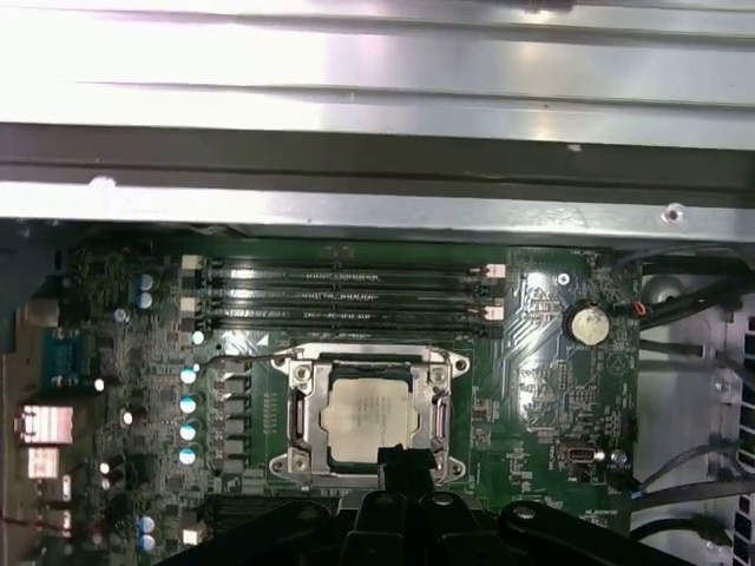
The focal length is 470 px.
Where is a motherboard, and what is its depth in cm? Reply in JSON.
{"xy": [227, 377], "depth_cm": 24.3}
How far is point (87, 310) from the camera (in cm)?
24.2
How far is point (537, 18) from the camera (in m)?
0.269
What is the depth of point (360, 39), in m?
0.267
